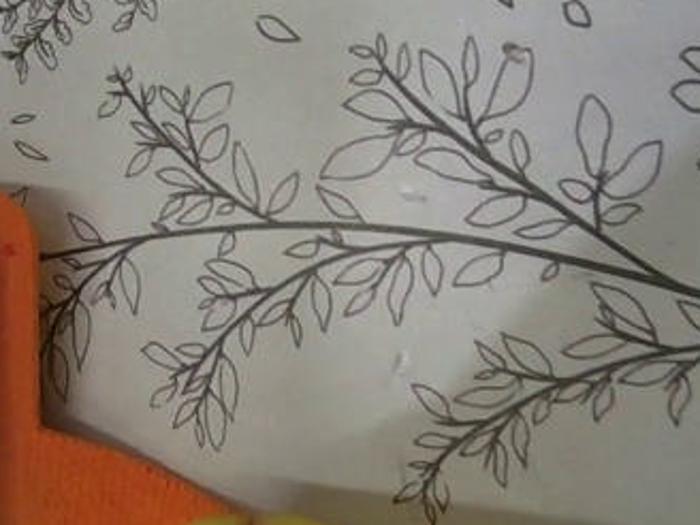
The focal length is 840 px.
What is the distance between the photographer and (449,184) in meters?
0.091

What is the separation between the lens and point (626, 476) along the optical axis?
0.088 meters

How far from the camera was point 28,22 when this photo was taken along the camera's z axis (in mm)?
105

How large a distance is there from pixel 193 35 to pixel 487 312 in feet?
0.155

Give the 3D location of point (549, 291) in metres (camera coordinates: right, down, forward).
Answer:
(0.020, 0.003, 0.089)

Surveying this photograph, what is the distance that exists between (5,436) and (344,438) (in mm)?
46

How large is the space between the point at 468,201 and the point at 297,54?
26 mm

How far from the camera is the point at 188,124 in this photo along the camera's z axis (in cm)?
9.9

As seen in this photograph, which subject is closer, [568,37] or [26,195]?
[568,37]

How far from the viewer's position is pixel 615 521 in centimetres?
8.9

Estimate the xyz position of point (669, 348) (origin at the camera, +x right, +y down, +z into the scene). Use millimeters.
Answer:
(31, 8, 86)

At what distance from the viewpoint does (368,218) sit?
0.094 meters

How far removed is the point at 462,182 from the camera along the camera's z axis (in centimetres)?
9.1

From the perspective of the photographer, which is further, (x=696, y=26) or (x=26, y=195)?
(x=26, y=195)

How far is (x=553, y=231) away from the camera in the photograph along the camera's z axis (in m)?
0.088

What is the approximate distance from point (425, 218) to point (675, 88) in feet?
0.089

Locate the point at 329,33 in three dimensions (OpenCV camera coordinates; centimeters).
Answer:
(-0.2, -2.6, 9.3)

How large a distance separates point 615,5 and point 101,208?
6.3cm

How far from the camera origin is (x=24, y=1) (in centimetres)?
10.5

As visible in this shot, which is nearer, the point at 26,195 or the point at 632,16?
the point at 632,16

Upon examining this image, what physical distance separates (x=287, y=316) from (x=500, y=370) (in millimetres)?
24
